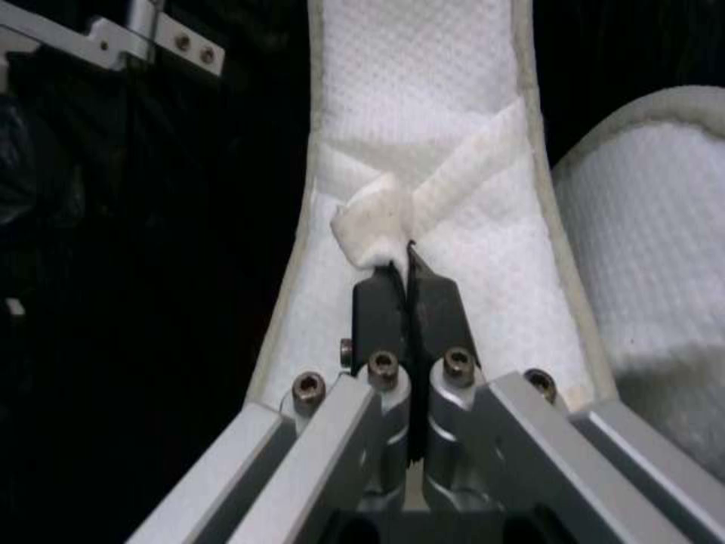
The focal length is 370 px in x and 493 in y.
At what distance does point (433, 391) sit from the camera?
3.51 inches

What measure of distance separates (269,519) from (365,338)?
0.159 feet

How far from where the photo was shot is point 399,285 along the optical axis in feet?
0.392

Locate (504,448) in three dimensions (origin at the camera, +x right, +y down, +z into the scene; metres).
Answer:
(0.028, 0.027, 0.074)

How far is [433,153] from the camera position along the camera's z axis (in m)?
0.173

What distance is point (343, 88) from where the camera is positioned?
0.188 meters

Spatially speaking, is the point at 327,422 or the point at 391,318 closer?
the point at 327,422

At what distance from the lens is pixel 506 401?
73mm

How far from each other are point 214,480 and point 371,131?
0.471ft

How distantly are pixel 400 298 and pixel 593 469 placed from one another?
0.062 meters

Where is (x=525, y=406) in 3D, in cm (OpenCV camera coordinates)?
(3.2, 2.0, 7.2)

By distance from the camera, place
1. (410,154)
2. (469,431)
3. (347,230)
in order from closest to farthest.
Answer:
1. (469,431)
2. (347,230)
3. (410,154)

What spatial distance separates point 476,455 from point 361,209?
0.234 feet

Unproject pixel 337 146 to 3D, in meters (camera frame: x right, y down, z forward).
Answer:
(-0.013, -0.047, 0.186)

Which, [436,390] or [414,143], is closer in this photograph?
[436,390]

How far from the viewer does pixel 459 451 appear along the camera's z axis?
0.089 m

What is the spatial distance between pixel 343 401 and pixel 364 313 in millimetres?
33

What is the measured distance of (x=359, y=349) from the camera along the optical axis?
0.322ft

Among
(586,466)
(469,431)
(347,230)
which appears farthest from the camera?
(347,230)

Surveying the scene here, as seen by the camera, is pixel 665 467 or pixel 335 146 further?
pixel 335 146

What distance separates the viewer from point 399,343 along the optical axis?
0.329 ft

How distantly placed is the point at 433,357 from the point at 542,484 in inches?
1.39

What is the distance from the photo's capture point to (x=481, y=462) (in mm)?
82
